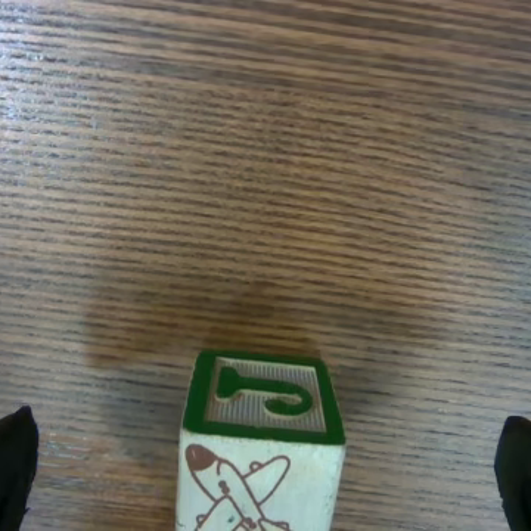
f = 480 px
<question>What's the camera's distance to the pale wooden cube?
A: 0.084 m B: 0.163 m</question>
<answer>A</answer>
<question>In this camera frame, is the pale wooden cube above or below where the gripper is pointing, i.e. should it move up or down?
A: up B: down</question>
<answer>A</answer>
